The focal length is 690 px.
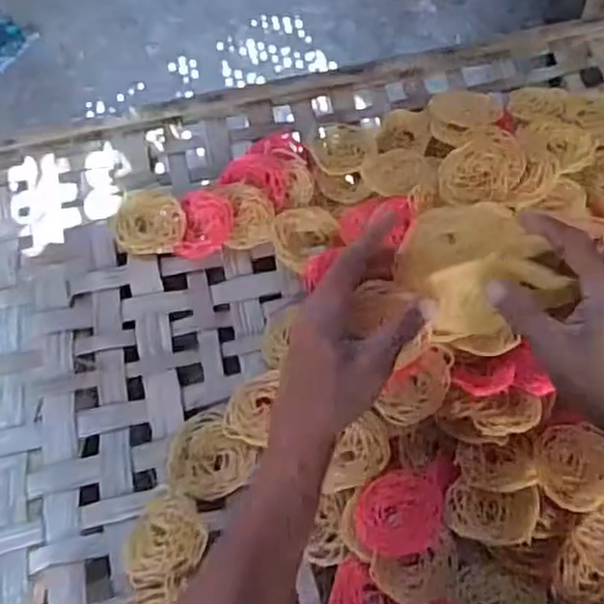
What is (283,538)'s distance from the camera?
43.1 centimetres

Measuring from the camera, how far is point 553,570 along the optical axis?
0.503 m

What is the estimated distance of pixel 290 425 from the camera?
43.2 centimetres

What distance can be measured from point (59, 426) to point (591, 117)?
573 millimetres

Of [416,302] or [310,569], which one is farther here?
[310,569]

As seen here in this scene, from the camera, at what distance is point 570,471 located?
51.3 cm

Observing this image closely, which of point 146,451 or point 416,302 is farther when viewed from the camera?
point 146,451

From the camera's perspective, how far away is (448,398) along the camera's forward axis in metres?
0.541

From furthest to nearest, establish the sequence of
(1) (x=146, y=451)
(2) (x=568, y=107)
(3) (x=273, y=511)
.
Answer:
(2) (x=568, y=107)
(1) (x=146, y=451)
(3) (x=273, y=511)

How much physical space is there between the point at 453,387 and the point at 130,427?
0.268m

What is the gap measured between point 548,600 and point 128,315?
0.416 metres

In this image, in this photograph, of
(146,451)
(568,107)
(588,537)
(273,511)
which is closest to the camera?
(273,511)

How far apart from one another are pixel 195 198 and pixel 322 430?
1.032 feet

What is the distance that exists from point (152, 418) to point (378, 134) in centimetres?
34.1

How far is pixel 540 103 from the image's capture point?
0.677 m

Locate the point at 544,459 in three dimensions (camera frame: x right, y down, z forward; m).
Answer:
(0.189, 0.122, 0.521)

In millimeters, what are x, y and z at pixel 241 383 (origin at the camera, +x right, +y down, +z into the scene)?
(-48, 68, 611)

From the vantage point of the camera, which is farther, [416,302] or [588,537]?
[588,537]

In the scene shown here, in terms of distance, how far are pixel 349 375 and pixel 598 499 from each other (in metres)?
0.233

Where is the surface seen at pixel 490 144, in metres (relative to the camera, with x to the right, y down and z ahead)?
(0.177, -0.148, 0.618)

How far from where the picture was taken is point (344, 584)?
528 millimetres

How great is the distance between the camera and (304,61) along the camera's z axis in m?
1.790

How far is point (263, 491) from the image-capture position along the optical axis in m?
0.428
